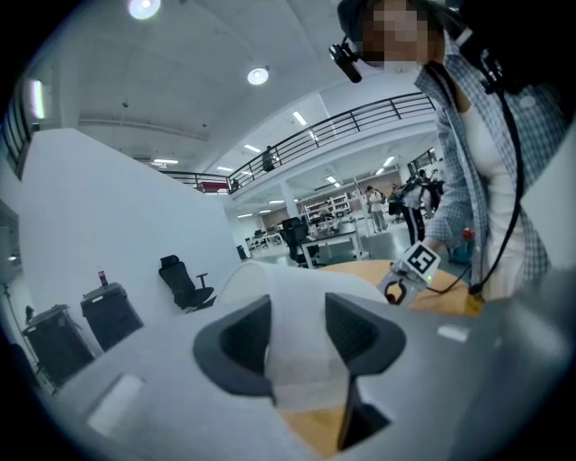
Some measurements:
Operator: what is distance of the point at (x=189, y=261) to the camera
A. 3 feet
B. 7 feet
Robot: B.
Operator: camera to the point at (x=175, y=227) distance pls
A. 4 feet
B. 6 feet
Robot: B.
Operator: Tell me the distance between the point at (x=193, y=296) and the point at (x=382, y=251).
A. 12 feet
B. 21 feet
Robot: A.
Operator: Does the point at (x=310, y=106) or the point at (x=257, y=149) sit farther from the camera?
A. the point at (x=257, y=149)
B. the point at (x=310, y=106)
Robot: A.
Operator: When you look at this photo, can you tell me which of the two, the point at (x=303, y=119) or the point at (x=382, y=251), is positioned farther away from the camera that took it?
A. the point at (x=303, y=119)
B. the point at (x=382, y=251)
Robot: A.
